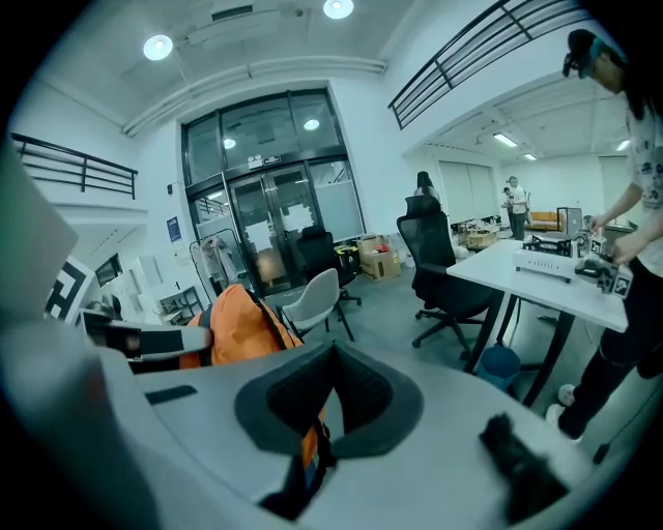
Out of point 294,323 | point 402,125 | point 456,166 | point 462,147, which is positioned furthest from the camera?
point 456,166

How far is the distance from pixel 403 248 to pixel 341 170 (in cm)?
214.2

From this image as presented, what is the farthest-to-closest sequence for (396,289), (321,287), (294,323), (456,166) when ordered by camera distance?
1. (456,166)
2. (396,289)
3. (294,323)
4. (321,287)

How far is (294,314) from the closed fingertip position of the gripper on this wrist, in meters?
0.92

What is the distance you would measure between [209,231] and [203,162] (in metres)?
1.58

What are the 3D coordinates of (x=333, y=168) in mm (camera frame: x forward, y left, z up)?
(3082, 79, 2115)

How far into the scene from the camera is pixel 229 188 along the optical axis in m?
2.63

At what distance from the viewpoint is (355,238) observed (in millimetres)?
3402

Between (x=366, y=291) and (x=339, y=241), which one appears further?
(x=339, y=241)

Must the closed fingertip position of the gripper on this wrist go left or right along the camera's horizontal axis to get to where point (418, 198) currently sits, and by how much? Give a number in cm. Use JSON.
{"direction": "right", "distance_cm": 66.8}

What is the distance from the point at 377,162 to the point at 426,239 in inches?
101.90

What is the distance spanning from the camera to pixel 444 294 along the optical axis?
941 mm

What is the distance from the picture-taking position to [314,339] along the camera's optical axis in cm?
153.8

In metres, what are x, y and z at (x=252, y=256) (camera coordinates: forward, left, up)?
(3.018, 1.745, 0.199)

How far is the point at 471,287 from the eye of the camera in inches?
35.77

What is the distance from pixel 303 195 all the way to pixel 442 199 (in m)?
3.38

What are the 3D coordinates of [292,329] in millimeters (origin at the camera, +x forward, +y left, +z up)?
(1014, 302, -439)

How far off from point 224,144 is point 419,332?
4.69 metres

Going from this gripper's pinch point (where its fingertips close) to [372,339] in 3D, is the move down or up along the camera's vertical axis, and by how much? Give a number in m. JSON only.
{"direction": "down", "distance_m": 0.626}

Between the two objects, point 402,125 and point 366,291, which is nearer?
point 366,291

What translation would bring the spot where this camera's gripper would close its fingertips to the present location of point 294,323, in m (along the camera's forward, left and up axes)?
(0.981, 0.299, -0.368)

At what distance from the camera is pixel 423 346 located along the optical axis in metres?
1.10

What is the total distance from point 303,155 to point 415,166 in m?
2.52

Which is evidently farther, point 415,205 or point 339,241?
point 339,241

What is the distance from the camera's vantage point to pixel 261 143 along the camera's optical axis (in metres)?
2.65

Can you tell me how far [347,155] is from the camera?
299.8cm

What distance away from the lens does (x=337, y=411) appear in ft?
2.55
